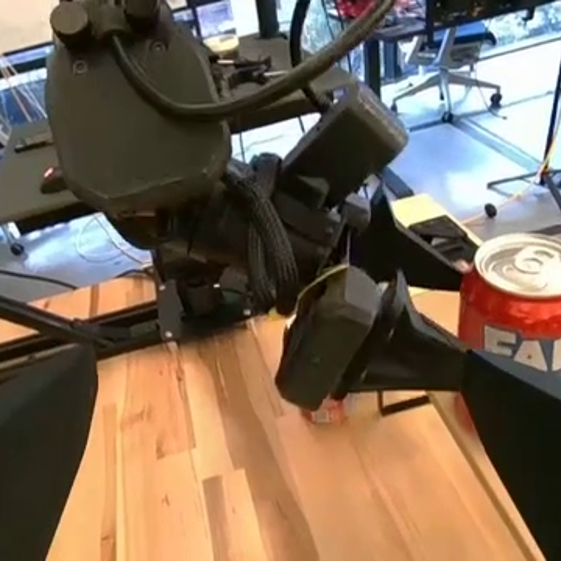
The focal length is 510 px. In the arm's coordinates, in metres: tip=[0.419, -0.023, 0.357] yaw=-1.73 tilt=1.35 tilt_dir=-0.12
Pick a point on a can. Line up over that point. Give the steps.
Can: pixel (527, 289)
Going straight down, the gripper lands: below the picture
Offset right in the picture ≈ 0.117 m
Offset up in the picture ≈ 0.128 m
Picture right, in the arm's axes = (cos(yaw), sin(yaw)) = (cos(-1.73), sin(-1.73)) = (-0.159, -0.987)
Picture up, in the arm's axes = (-sin(yaw), cos(yaw)) = (0.987, -0.159)
Move = offset right × picture right + offset up × picture up = 0.117 × (-0.159, -0.987) + 0.128 × (0.987, -0.159) = (0.108, -0.136) m
New position = tip + move = (0.419, -0.023) + (0.108, -0.136) = (0.527, -0.159) m
Distance to move = √(0.108² + (-0.136)²) = 0.174 m
Lined up already (within 0.02 m)? 0.174 ≥ 0.02, so no
